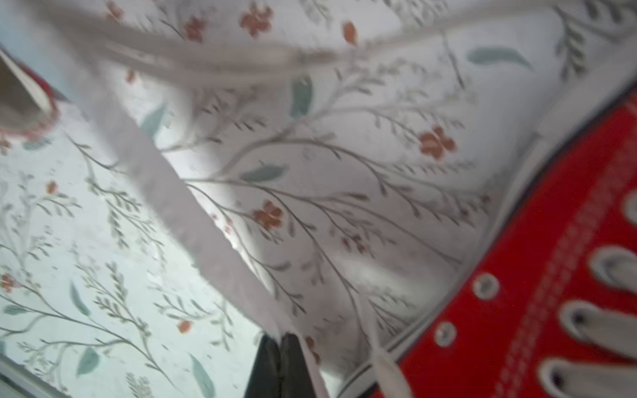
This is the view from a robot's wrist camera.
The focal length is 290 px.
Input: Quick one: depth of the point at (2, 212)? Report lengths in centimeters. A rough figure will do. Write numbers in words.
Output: nineteen centimetres
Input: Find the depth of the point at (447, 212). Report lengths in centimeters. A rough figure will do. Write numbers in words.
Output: fourteen centimetres
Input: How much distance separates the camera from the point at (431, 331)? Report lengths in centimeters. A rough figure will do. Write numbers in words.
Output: twelve centimetres
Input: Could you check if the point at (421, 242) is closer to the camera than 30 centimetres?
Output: yes
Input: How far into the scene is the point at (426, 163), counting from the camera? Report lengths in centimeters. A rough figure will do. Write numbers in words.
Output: fourteen centimetres
